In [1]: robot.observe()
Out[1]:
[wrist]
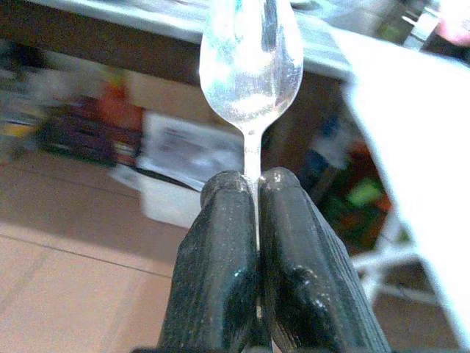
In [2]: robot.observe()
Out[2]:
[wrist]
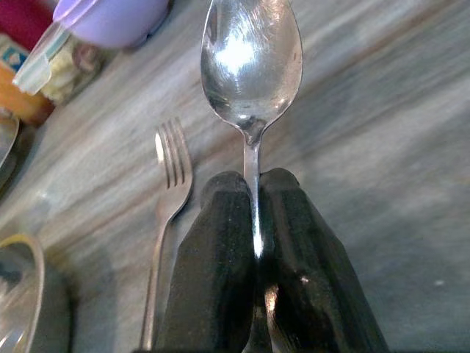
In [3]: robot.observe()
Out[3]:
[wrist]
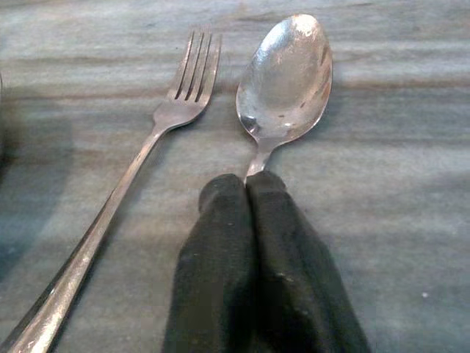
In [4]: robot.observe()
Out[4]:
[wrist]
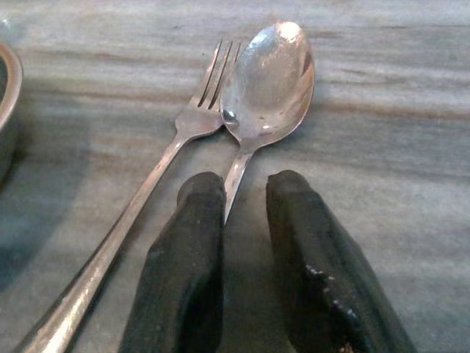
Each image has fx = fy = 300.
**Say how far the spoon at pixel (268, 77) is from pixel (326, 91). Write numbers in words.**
Three centimetres

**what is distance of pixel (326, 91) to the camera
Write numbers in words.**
Thirteen centimetres

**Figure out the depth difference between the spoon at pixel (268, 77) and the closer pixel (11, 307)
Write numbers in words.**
Five centimetres

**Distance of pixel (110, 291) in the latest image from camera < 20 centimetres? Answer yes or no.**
Yes

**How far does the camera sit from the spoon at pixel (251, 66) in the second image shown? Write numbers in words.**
Twelve centimetres

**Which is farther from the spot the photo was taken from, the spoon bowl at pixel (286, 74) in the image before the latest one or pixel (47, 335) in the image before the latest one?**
The spoon bowl at pixel (286, 74) in the image before the latest one

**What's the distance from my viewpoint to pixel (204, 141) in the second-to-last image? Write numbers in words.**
Twelve centimetres

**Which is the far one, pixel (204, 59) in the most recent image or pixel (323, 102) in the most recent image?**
Pixel (204, 59) in the most recent image

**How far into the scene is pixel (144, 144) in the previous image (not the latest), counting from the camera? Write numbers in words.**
Twelve centimetres

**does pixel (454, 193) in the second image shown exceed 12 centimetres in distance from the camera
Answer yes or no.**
No

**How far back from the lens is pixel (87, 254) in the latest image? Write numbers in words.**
Ten centimetres

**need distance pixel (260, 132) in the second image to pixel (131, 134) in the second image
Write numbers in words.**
Twelve centimetres

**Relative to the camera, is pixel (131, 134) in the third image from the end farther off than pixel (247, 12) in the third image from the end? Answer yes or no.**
Yes

